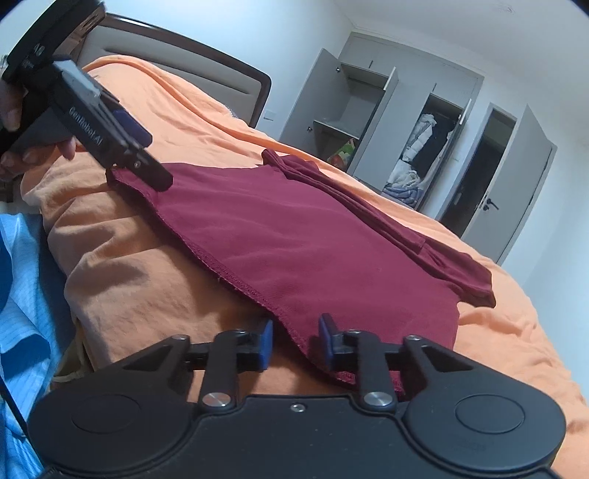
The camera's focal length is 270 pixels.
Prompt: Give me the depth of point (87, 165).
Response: 23.3cm from the camera.

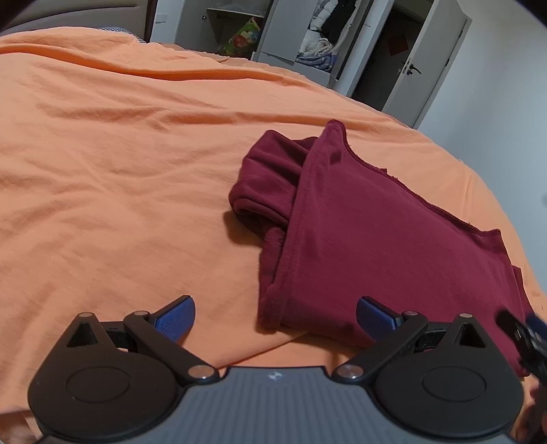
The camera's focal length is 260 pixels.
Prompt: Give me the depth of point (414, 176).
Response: 45.3cm from the camera.

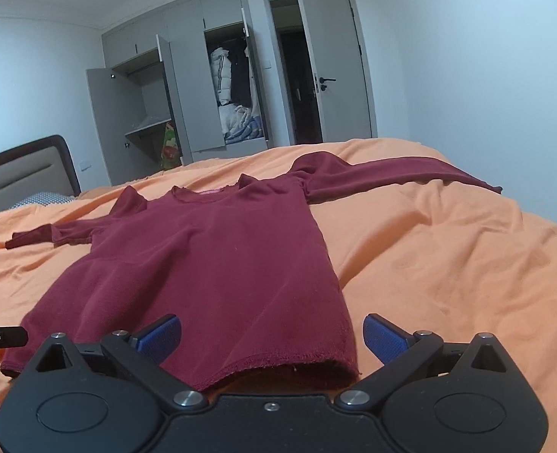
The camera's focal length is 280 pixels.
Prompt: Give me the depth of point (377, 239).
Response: 29.3cm from the camera.

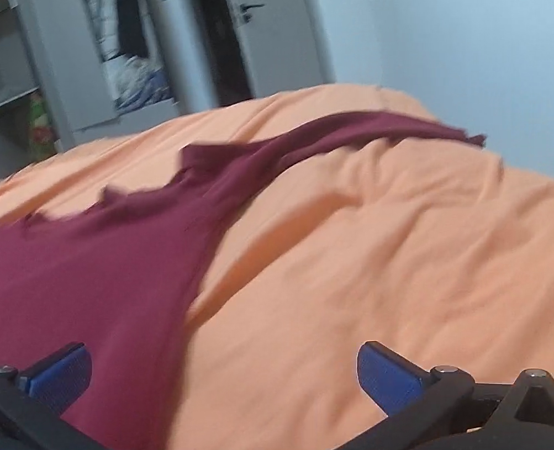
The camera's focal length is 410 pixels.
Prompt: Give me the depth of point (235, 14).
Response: 212.5cm from the camera.

